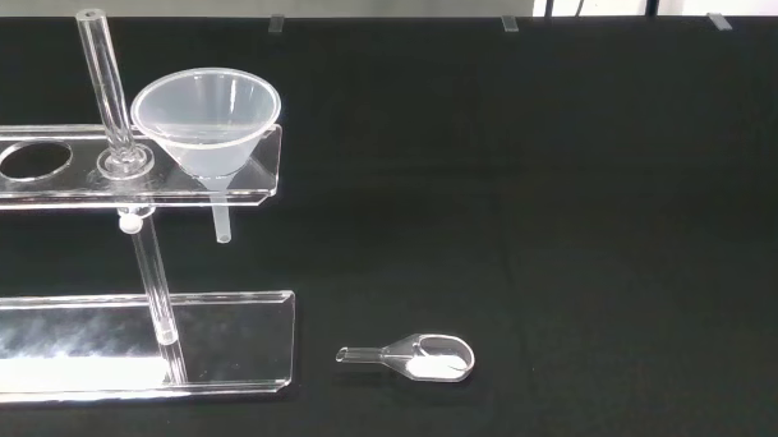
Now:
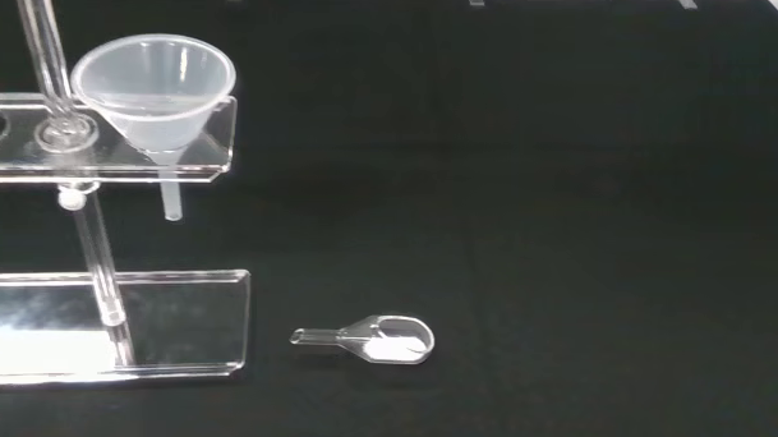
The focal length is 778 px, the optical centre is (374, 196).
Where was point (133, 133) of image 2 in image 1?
[187, 160]
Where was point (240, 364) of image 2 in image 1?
[288, 381]
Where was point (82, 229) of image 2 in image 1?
[139, 252]
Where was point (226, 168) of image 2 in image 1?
[273, 192]
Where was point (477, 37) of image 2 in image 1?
[512, 62]
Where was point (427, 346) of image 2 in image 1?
[468, 364]
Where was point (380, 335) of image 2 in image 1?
[421, 353]
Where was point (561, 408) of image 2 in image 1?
[602, 424]
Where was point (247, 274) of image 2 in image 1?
[292, 294]
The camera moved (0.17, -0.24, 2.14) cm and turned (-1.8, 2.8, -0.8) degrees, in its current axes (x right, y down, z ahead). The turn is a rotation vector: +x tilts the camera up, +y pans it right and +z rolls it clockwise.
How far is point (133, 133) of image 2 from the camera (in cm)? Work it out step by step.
In image 1: (187, 160)
Lens distortion: small
With the camera's turn undone = (187, 160) rotated by (1.8, -2.8, 0.8) degrees = (147, 132)
Disparity in x = 147 - 133 = 14 px
Pixels from centre = 147 - 374 = -227 px
Depth = (focal length × move right - pixels from centre × move ahead) / disparity = (778 × 0.17 - (-227) × 2.14) / 14 = (132.26 - (-485.78)) / 14 = 618.04 / 14 = 44.1 cm
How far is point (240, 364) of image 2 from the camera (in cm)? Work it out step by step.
In image 1: (288, 381)
Lens distortion: small
With the camera's turn undone = (288, 381) rotated by (1.8, -2.8, 0.8) degrees = (248, 355)
Disparity in y = 355 - 364 = -9 px, too small to triangulate
Estimated depth ≈ 57.6 cm
